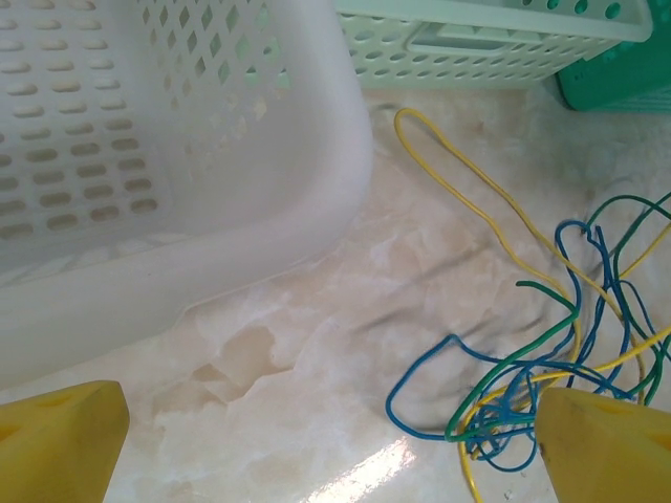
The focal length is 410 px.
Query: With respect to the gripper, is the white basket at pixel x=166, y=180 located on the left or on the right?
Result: Left
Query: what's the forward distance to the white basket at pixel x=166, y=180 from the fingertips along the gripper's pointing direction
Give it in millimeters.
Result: 116 mm
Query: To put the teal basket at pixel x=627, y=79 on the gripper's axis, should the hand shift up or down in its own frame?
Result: Up
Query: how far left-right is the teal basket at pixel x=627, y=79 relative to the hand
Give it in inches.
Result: Right by 8.0 in
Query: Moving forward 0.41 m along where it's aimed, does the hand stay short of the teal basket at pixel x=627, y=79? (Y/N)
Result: N
